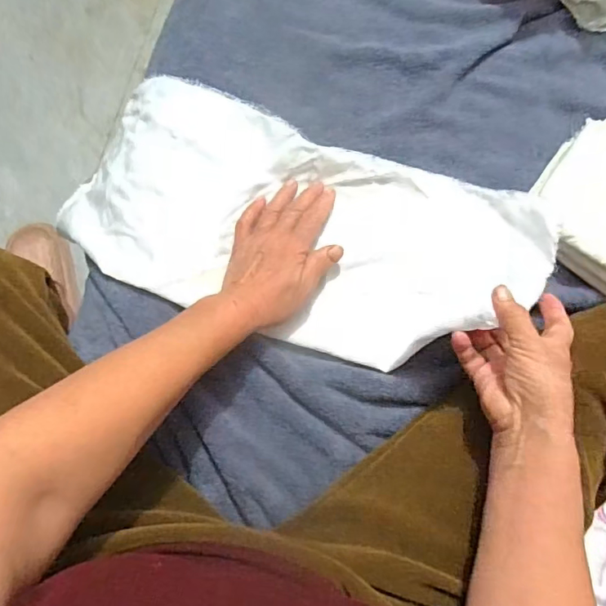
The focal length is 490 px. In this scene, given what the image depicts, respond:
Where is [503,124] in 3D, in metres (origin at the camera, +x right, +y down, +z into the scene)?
(0.218, -0.194, 0.537)

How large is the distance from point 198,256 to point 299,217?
0.106 m

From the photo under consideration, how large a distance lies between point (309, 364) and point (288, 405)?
44 millimetres

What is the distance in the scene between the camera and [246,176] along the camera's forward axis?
506 mm

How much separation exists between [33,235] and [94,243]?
482mm

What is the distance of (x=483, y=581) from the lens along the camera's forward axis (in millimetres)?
343

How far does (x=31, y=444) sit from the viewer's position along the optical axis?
274 millimetres

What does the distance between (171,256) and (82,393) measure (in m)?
0.195

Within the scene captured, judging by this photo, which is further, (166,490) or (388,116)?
(388,116)

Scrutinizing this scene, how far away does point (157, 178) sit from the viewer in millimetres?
490

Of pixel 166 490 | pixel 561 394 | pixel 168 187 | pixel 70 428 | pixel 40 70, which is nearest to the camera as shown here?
pixel 70 428

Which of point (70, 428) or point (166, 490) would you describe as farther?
point (166, 490)

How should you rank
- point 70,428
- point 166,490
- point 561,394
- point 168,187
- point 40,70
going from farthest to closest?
point 40,70 > point 168,187 > point 166,490 > point 561,394 > point 70,428

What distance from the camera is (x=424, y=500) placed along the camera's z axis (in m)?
0.426

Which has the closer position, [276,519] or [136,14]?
[276,519]

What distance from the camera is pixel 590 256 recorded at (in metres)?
0.482

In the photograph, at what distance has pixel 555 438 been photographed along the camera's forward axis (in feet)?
1.147

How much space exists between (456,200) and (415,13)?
217 mm

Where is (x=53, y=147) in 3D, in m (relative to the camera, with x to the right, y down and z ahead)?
(-0.485, -0.302, 0.961)

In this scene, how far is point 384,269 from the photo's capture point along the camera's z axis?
19.90 inches

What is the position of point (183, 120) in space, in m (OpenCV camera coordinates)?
(-0.120, -0.184, 0.497)

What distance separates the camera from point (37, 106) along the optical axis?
957 mm

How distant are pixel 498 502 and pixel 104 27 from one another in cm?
109.3
